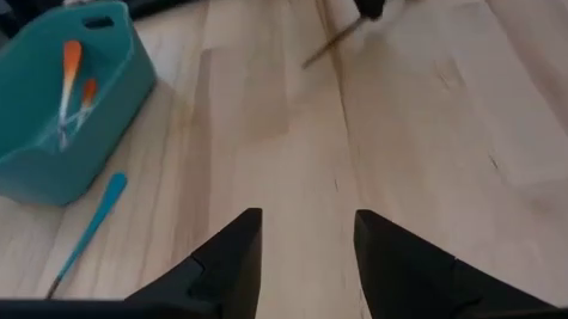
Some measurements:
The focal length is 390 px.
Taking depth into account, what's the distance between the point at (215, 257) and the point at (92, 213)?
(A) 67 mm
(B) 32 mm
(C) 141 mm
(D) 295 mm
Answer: (D) 295 mm
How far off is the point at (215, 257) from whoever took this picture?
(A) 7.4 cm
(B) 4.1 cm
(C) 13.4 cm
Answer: (A) 7.4 cm
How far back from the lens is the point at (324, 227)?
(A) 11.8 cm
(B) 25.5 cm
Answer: (B) 25.5 cm
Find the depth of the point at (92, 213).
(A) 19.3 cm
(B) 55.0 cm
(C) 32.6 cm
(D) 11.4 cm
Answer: (C) 32.6 cm
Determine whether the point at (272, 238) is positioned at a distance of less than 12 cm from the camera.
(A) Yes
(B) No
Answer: (B) No
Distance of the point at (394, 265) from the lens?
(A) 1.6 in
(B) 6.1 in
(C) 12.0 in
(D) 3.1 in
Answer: (D) 3.1 in
